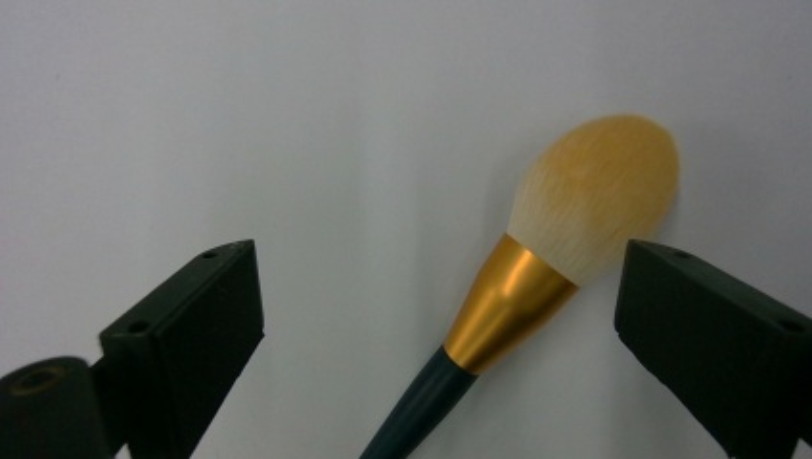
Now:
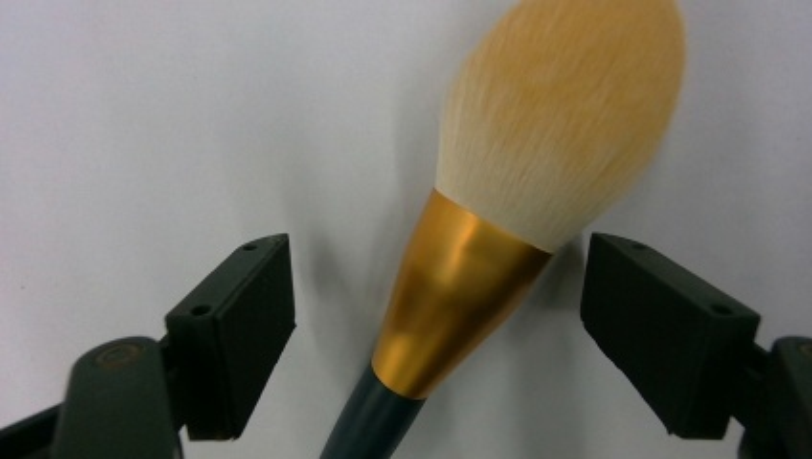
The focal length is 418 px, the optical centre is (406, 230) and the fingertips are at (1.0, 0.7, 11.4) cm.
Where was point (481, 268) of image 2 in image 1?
[529, 286]
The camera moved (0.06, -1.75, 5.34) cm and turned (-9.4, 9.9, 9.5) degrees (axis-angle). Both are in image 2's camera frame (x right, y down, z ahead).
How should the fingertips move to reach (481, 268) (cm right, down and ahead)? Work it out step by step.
Match in image 1: (529, 286)
Lens distortion: small
Without the rotation = (529, 286) rotated by (9.4, -9.9, -9.5) degrees = (455, 202)
Shift in y = 202 - 268 = -66 px
Pixels from centre = 202 - 230 = -28 px
Depth = (focal length * move down - pixels from centre * move ahead) / shift = (418 * (-1.75) - (-28) * 5.34) / (-66) = (-731.5 - (-149.52)) / (-66) = -581.98 / (-66) = 8.8 cm
Right of the camera = (x - centre x) * depth / focal length = (481 - 406) * 8.8 / 418 = 1.6 cm
Down from the camera = (y - centre y) * depth / focal length = (268 - 230) * 8.8 / 418 = 0.8 cm
From the fingertips = (right, down, depth) - fingertips = (1.6, 0.8, 8.8) - (1.0, 0.7, 11.4) = (0.6, 0.1, -2.6) cm
Is that point where the fingertips would close? yes
